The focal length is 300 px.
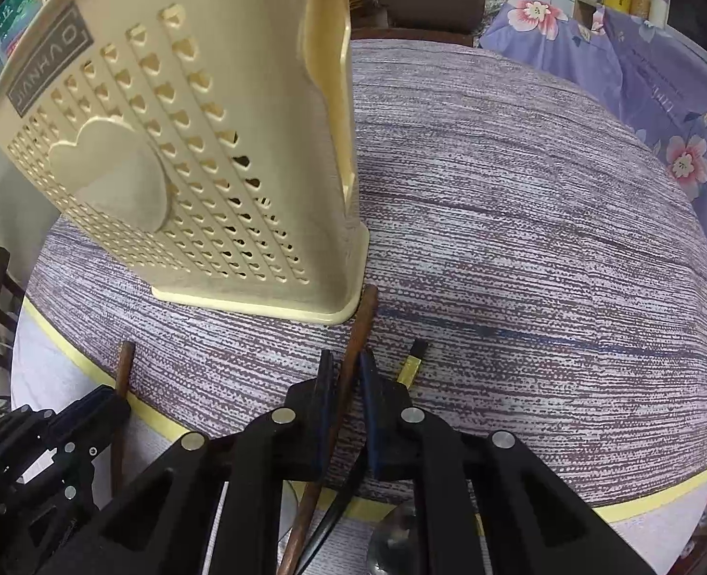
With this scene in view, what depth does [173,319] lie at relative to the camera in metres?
0.147

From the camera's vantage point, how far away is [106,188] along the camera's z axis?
6.3 centimetres

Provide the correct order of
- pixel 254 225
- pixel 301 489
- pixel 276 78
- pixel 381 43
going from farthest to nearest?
1. pixel 381 43
2. pixel 301 489
3. pixel 254 225
4. pixel 276 78

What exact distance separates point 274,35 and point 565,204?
0.664 ft

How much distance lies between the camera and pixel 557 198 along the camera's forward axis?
0.162 metres

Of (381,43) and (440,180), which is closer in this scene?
(440,180)

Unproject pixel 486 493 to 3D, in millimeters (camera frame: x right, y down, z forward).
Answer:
(33, 51, 55)

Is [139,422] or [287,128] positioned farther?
[139,422]

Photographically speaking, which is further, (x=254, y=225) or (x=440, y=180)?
(x=440, y=180)

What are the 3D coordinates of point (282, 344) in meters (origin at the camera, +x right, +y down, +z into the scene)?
(-0.033, 0.027, 0.136)

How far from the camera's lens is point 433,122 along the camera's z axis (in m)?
0.210

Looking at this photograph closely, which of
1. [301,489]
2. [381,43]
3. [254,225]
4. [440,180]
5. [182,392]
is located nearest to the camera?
[254,225]

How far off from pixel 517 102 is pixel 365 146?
0.604 ft

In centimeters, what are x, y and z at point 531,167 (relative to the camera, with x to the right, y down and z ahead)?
(13.1, -8.7, 17.6)

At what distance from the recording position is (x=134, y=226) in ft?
0.272

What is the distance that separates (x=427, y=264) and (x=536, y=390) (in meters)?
0.083

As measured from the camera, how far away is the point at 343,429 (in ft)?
0.377

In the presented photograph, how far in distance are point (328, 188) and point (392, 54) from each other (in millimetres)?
373

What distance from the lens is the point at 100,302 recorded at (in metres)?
0.159

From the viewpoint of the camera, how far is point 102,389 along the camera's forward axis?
4.51 inches

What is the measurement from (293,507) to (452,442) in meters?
0.080

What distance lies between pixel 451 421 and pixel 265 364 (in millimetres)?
87

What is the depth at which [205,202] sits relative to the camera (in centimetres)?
7.1
